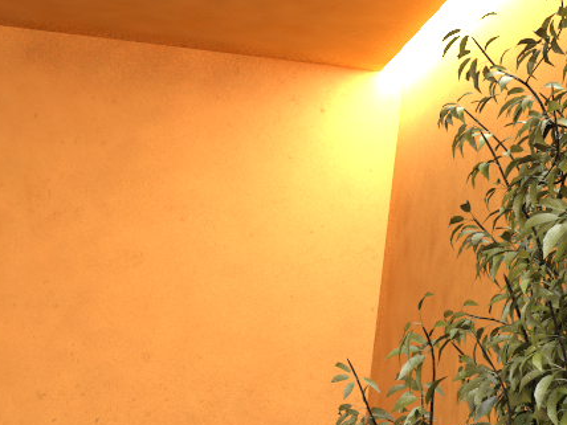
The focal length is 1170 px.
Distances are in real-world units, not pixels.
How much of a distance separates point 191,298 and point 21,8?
1.71 meters

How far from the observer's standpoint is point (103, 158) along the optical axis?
614 cm

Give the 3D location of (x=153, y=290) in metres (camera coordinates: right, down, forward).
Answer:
(-0.68, 0.41, 6.11)

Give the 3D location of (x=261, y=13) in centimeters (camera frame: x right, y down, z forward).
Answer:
(-10, -90, 535)

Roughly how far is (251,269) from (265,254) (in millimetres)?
108

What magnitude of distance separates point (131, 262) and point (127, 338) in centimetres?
40

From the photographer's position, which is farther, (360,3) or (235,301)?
(235,301)

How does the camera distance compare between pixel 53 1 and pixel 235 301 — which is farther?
pixel 235 301

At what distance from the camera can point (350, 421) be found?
3.39 meters

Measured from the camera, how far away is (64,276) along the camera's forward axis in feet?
19.9

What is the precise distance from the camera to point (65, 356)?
6.04 meters

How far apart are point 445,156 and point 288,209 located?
52.3 inches

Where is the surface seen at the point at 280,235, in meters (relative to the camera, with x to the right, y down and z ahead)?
(-0.02, 0.12, 6.20)

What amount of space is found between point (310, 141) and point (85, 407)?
1.83 m

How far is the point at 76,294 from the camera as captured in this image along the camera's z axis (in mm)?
6069

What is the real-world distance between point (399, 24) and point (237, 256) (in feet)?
5.13

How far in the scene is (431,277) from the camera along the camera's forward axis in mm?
5059

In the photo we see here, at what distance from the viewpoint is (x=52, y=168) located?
6103mm

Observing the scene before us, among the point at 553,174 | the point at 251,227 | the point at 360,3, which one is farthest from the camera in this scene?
the point at 251,227

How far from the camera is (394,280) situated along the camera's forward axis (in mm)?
5876

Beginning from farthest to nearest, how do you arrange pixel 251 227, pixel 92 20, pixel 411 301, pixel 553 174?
1. pixel 251 227
2. pixel 92 20
3. pixel 411 301
4. pixel 553 174

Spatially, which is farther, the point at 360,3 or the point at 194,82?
the point at 194,82

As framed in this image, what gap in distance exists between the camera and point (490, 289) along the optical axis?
162 inches
